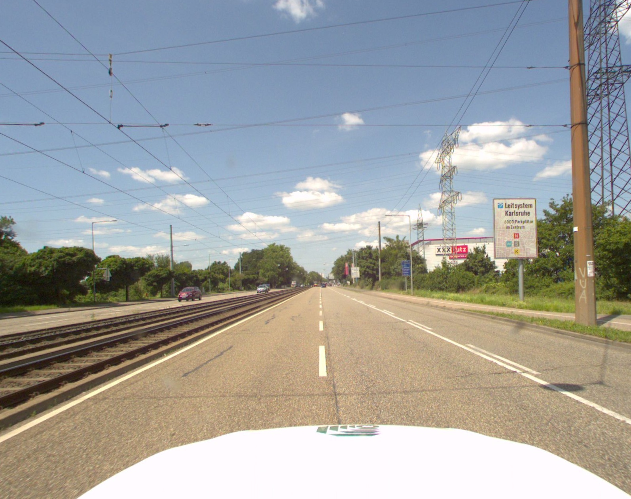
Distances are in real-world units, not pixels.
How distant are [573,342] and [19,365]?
1258cm

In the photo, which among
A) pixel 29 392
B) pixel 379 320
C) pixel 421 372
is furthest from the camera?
pixel 379 320

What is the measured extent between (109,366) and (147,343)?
12.5 ft

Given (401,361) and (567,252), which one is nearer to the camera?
(401,361)

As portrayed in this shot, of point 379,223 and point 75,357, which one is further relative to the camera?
point 379,223

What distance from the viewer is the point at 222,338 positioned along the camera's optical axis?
37.0 ft

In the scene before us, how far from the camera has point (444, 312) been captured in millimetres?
17994

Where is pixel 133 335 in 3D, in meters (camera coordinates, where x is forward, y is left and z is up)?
(13.70, 6.28, -2.99)

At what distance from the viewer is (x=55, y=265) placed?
35701 mm

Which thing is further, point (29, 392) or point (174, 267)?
point (174, 267)

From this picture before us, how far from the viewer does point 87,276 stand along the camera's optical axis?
1691 inches

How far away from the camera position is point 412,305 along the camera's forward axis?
2363 cm

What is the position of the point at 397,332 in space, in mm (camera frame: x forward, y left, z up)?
(11157, -2492, -2460)

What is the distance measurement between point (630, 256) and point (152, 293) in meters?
64.4

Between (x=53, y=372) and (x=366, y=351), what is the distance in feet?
21.6

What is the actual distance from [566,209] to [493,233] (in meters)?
16.5

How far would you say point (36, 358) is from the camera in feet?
30.0

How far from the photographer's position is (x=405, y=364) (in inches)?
268

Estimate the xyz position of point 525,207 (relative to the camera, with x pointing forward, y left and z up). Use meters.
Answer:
(20.06, -11.32, 2.20)

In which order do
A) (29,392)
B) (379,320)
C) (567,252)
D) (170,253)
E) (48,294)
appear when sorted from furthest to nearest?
(170,253), (48,294), (567,252), (379,320), (29,392)

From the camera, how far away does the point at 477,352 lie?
7.72 meters

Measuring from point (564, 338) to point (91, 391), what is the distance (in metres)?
10.1

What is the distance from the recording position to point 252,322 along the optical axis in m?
15.7
